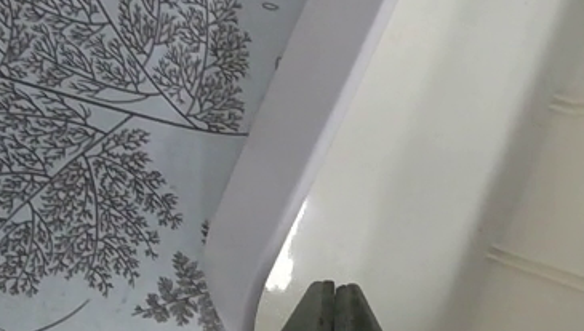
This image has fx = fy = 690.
Q1. Range to pixel (380, 298)?
A1. Around 21.7 centimeters.

Q2. For this image, is the camera closer to pixel (237, 239) or not, when compared with pixel (450, 10)?
A2. Yep.

Q3. How far apart, point to point, are pixel (221, 72) and pixel (565, 163)?
A3. Around 10.9 centimeters.

Q4. Pixel (221, 72) is less than 40 centimeters from camera, true?
A4. Yep.

